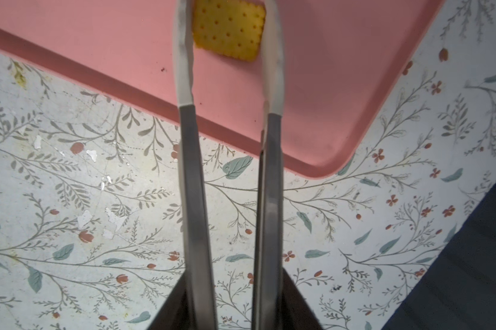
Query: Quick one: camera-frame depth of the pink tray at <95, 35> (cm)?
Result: 13.1 centimeters
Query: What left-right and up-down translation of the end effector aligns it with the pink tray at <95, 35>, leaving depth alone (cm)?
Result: 9.4 centimeters left / 10.0 centimeters up
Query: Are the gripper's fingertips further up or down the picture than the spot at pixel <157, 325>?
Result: up
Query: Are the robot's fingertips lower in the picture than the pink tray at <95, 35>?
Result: yes
